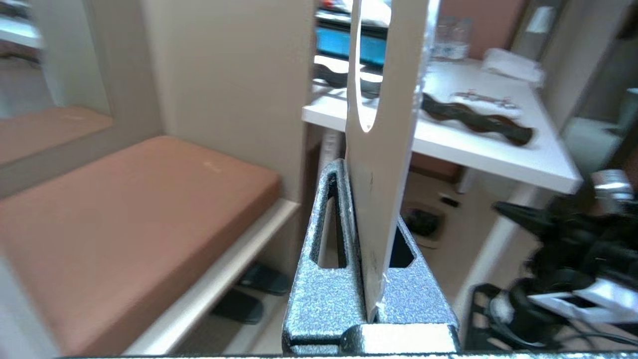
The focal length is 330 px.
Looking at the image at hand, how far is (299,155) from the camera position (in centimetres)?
85.9

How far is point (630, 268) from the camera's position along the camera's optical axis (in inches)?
15.15

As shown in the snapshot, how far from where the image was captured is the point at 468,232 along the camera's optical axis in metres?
1.527

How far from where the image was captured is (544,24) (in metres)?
1.642

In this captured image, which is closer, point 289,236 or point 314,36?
point 314,36

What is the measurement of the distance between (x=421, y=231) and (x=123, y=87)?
1.046 meters

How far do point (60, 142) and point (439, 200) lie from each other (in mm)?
1568

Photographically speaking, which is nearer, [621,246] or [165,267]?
[621,246]

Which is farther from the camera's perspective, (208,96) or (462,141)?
(208,96)

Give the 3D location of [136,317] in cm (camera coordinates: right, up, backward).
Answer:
(-29.8, -21.7, -52.7)

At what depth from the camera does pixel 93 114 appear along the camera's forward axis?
0.850 metres

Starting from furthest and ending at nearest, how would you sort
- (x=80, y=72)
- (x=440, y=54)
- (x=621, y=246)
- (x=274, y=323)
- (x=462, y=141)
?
(x=440, y=54), (x=274, y=323), (x=80, y=72), (x=462, y=141), (x=621, y=246)

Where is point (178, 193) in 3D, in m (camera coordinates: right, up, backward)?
(-0.329, -0.019, -0.761)

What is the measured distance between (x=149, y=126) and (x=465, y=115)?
34.46 inches

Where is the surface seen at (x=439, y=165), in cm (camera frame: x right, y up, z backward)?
(69.4, 11.0, -184.6)

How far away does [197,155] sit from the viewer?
920 millimetres

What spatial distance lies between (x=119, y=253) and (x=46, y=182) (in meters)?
0.324

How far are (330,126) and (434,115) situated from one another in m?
0.244

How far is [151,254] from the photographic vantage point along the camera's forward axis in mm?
599

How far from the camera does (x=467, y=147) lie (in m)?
0.674

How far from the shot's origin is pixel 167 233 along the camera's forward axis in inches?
25.52

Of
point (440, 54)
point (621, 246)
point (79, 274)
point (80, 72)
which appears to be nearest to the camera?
point (621, 246)

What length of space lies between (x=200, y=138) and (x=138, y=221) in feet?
1.228
